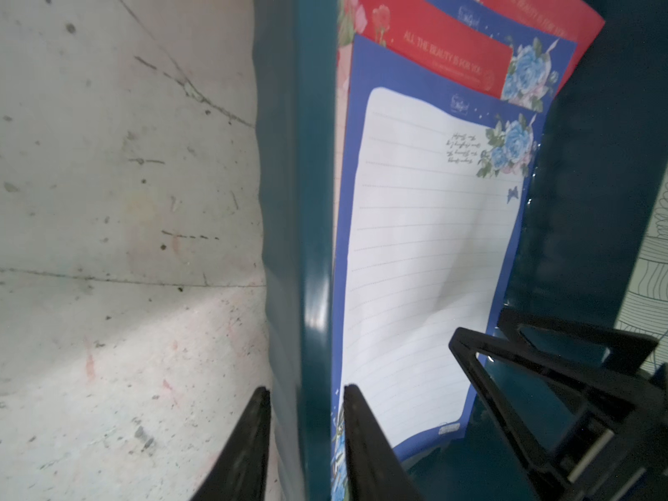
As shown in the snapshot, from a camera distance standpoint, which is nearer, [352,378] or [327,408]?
[327,408]

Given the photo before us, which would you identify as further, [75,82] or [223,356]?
[223,356]

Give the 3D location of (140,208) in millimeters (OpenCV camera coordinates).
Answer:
(-69, -14, 94)

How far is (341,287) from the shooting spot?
14.2 centimetres

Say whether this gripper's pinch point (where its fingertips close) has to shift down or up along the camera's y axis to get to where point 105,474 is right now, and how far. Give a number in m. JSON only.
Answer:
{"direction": "down", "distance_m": 0.039}

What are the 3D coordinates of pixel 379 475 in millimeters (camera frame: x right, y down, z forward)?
(10, 46, 63)

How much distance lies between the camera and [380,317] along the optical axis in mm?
164

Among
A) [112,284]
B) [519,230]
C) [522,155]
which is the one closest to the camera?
[112,284]

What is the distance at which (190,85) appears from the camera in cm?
9.3

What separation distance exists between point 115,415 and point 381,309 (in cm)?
13.0

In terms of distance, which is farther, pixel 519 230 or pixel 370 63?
pixel 519 230

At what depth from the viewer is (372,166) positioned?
13.2 cm

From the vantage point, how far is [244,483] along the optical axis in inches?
2.36

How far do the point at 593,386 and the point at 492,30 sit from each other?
160 mm

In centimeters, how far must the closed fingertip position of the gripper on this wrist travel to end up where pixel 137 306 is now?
7.2

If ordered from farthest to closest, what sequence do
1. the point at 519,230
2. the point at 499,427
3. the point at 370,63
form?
the point at 519,230, the point at 499,427, the point at 370,63

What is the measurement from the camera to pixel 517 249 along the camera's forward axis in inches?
9.00

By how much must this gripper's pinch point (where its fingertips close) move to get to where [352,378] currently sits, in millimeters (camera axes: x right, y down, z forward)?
(19, 20, 69)

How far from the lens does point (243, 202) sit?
0.11m

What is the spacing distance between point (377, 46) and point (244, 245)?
95 mm

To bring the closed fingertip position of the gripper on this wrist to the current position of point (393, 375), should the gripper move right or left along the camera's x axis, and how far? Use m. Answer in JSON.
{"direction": "right", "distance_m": 0.046}

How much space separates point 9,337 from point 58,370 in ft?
0.06

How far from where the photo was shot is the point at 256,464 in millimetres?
71

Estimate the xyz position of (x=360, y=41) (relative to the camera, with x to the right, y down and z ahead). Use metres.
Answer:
(0.010, -0.078, 0.113)

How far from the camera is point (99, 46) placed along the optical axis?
7.7 cm

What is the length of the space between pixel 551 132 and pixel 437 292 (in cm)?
12.8

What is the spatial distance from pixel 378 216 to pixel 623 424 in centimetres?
12.1
